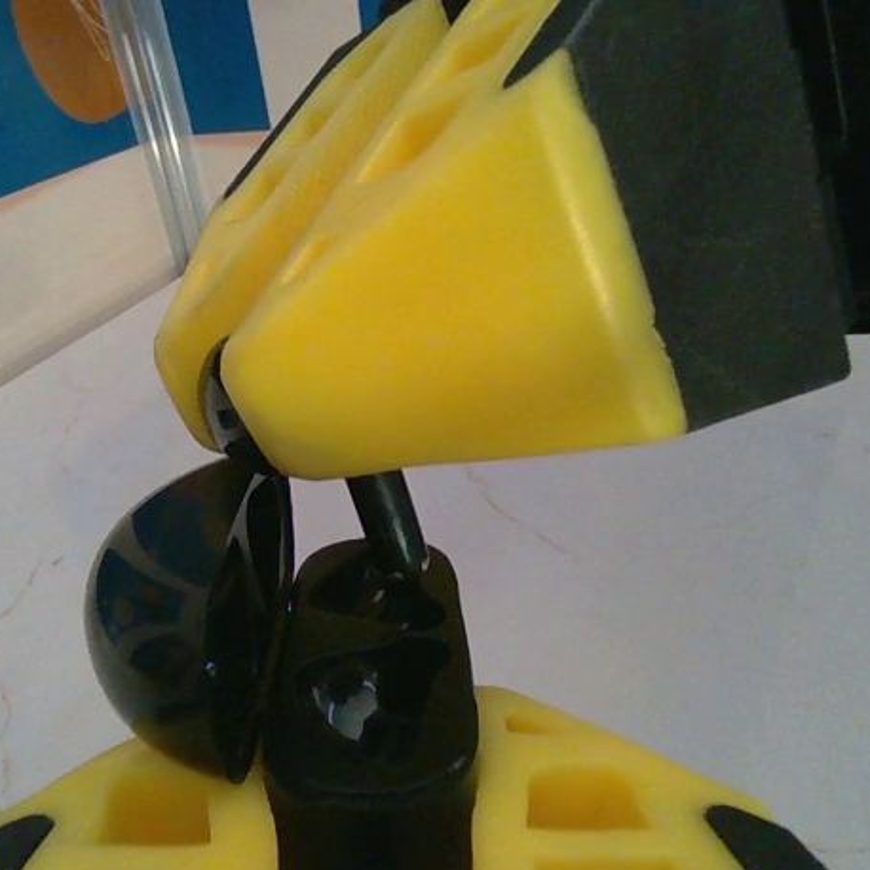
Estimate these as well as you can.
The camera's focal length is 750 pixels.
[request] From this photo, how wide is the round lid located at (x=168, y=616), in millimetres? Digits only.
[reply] 21
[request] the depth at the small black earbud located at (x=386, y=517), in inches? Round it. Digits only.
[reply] 3
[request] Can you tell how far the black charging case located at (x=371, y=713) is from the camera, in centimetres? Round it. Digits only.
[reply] 8
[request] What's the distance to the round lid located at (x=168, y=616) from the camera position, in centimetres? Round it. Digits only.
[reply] 6
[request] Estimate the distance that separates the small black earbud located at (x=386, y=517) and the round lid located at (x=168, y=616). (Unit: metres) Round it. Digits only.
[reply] 0.03
